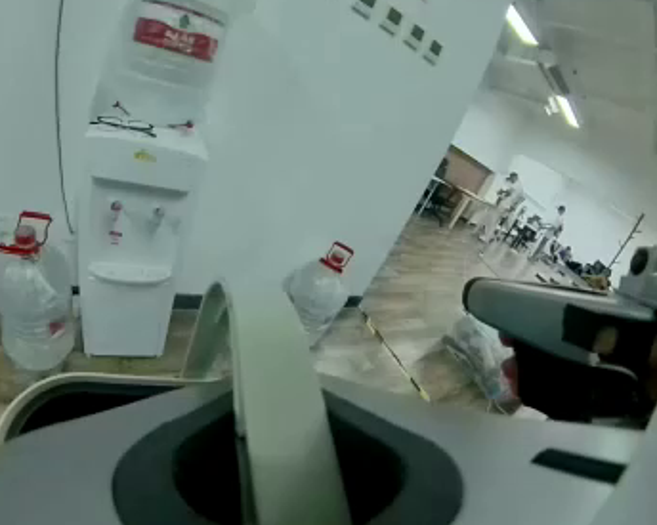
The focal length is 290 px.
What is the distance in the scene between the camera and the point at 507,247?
6092mm

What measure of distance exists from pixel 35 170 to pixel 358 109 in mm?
1110

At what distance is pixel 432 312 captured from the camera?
2.309 meters

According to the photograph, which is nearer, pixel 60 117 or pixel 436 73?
pixel 60 117

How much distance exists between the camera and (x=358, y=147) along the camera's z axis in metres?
1.130

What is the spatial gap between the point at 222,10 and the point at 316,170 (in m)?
0.682

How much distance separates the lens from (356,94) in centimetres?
97.4

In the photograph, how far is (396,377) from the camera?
1517 millimetres

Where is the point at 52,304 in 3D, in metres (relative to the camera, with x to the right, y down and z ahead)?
(-0.722, 0.128, 0.554)

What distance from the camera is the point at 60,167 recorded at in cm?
57.6

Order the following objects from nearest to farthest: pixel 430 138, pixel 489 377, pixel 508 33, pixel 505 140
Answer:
pixel 430 138 < pixel 489 377 < pixel 508 33 < pixel 505 140

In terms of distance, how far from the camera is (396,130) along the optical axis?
3.856ft

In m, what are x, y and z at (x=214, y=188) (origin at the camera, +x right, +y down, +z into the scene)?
(-0.387, -0.257, 0.915)

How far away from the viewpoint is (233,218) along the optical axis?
1.029 metres

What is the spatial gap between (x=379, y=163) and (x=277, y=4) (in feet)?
2.475

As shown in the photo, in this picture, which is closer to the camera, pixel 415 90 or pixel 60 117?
pixel 60 117

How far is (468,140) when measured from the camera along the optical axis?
5156 mm

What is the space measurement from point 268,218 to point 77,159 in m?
0.707

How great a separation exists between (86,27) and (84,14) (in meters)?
0.035

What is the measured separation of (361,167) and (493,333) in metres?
1.424

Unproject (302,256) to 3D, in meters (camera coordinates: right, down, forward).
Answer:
(-0.120, -0.027, 1.346)

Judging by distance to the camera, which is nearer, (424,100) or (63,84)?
(63,84)

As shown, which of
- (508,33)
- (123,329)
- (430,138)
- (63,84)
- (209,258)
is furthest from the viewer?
(508,33)
